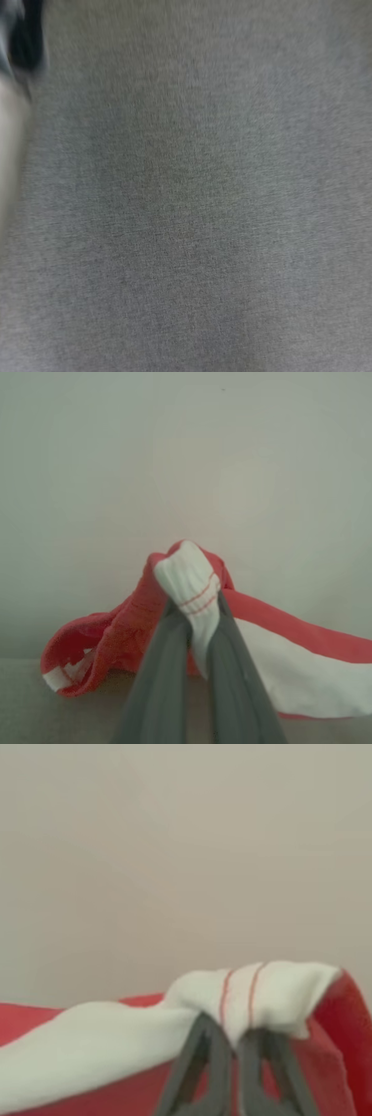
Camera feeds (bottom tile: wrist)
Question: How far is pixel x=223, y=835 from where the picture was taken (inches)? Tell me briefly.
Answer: Roughly 13.8 inches from the viewpoint.

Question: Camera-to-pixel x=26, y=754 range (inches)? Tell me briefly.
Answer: It's 14.4 inches away.

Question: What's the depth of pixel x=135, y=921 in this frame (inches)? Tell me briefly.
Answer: That's 15.6 inches.

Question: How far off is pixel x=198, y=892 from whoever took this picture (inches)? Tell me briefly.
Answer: 14.7 inches from the camera.

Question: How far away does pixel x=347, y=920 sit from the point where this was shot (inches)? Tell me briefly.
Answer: 13.7 inches.

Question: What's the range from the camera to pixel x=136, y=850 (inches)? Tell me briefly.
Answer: It's roughly 14.7 inches from the lens.

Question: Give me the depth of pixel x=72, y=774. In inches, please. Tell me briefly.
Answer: About 14.3 inches from the camera.

